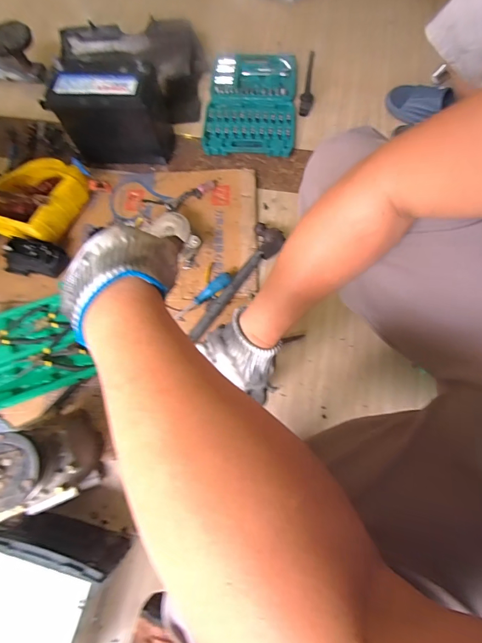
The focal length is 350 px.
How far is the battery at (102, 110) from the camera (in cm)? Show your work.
Endpoints: (44, 106), (167, 107)
Physical size ~ 30.8 cm
Size in pixels = sqrt((167 - 44)**2 + (107 - 106)**2) = 123 px
Distance = focal length * physical size / size in pixels = 350 * 30.8 / 123 = 87.6 cm
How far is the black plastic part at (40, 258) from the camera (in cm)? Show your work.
Endpoints: (4, 256), (68, 260)
Physical size ~ 14.6 cm
Size in pixels = sqrt((68 - 4)**2 + (260 - 256)**2) = 64 px
Distance = focal length * physical size / size in pixels = 350 * 14.6 / 64 = 79.8 cm
